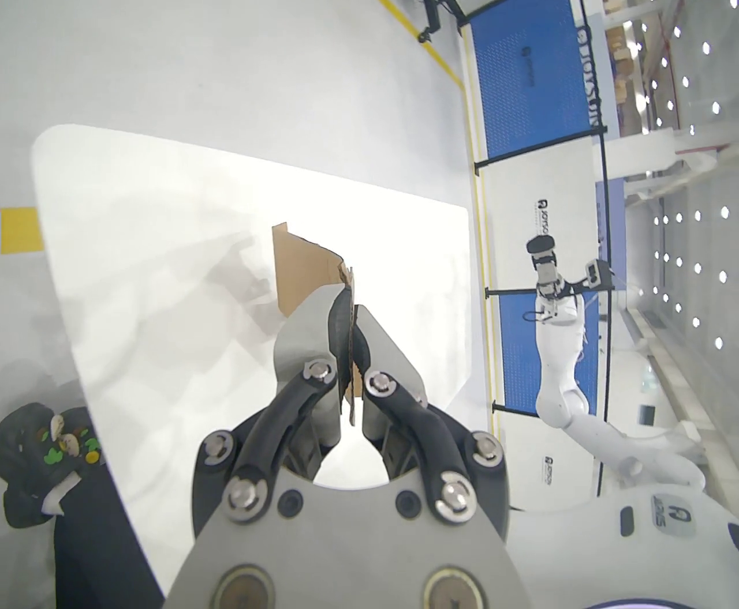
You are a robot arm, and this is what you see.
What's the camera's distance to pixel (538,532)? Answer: approx. 1.7 ft
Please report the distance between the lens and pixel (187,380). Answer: approx. 0.8 ft
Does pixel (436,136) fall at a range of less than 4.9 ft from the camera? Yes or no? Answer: no
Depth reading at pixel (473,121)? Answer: approx. 10.0 ft
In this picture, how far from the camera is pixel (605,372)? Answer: approx. 9.0 ft
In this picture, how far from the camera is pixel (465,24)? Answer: approx. 9.3 ft
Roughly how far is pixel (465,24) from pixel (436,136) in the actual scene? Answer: approx. 6.1 ft
